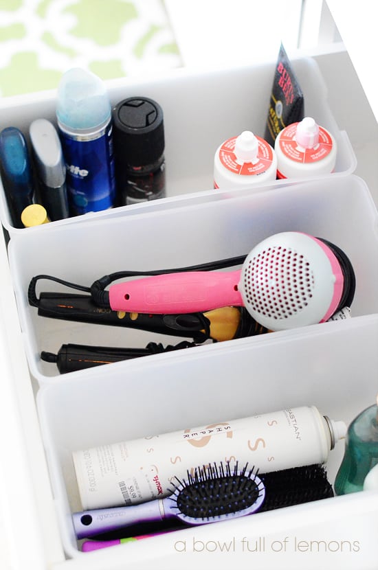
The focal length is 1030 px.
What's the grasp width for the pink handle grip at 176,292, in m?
0.038 meters.
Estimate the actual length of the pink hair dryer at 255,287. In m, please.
0.233 meters.
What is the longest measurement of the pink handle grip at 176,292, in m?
0.127 meters.
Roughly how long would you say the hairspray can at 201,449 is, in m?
0.253 meters.
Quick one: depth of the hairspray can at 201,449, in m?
0.952 meters.
